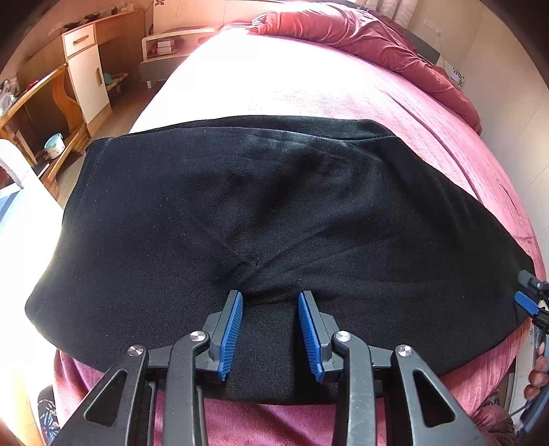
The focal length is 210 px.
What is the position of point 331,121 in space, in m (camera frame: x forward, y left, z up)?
(0.185, -0.064, 0.121)

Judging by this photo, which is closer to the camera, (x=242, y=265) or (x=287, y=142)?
(x=242, y=265)

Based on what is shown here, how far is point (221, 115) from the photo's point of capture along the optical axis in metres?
0.210

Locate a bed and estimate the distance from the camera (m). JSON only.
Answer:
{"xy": [308, 89], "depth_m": 0.270}

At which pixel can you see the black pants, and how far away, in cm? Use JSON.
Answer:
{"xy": [274, 212], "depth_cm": 13.9}

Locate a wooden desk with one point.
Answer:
[44,92]

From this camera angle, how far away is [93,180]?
13.3cm

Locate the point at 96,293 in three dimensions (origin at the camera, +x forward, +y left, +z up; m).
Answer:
(0.097, 0.110, -0.035)

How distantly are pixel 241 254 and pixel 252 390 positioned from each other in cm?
7.9

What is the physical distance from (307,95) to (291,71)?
12.3 cm

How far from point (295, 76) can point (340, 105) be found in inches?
4.67

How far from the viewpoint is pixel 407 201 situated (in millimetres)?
156

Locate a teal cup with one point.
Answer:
(54, 144)

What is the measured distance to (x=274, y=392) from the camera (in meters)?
0.090

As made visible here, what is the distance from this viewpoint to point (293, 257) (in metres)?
0.128

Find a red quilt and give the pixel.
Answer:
(370,44)

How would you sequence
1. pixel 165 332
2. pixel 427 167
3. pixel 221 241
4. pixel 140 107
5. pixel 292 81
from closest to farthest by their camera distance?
pixel 165 332 < pixel 221 241 < pixel 427 167 < pixel 292 81 < pixel 140 107

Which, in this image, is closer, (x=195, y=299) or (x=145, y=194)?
(x=195, y=299)

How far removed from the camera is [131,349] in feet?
0.204

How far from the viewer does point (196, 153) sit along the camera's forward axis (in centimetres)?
14.7

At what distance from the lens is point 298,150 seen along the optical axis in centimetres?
15.5

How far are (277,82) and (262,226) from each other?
0.282m
